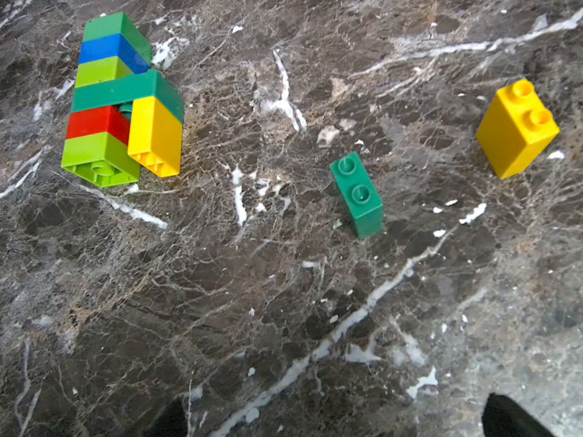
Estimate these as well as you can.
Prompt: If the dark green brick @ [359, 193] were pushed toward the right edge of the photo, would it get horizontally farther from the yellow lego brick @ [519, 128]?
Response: No.

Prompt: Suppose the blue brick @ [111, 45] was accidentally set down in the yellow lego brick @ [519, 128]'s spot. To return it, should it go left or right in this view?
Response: Left.

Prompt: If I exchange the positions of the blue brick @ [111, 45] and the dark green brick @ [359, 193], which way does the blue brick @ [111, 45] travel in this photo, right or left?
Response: Right.

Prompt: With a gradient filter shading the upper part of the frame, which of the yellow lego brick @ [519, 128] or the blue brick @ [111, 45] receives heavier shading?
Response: The blue brick.

